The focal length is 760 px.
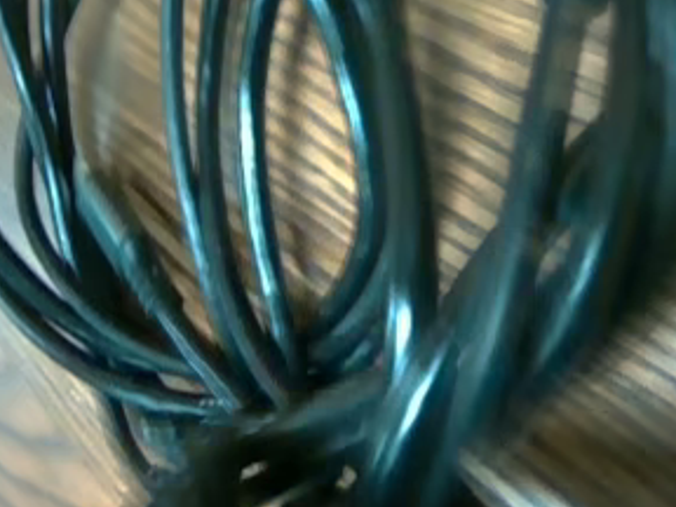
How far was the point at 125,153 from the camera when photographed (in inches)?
6.49

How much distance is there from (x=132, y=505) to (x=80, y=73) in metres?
0.10

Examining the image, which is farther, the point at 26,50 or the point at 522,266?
the point at 26,50

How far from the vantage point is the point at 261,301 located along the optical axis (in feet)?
0.44

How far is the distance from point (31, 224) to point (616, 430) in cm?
12.7

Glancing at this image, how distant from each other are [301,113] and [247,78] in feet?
0.04

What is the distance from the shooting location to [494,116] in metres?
0.11

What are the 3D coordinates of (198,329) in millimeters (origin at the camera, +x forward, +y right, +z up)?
(138, -25, -13)

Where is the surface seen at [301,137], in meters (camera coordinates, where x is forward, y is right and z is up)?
(0.130, -0.006, 0.020)

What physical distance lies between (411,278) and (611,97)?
0.03m

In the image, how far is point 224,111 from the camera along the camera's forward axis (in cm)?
13.8

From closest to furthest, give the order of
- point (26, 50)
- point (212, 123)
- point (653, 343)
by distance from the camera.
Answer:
point (653, 343) → point (212, 123) → point (26, 50)

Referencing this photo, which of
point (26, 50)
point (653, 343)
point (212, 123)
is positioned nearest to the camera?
point (653, 343)

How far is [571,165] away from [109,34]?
122 millimetres

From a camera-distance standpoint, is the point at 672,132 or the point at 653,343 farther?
the point at 653,343

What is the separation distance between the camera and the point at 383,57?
100 mm

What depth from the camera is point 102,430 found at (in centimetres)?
17.9

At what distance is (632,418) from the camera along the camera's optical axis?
9.7 cm

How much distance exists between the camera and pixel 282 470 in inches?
3.88

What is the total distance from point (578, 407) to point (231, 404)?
0.06 meters

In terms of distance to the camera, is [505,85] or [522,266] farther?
[505,85]

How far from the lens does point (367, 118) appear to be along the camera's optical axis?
104 millimetres

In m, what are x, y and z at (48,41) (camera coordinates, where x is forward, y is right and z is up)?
(0.158, -0.061, 0.045)
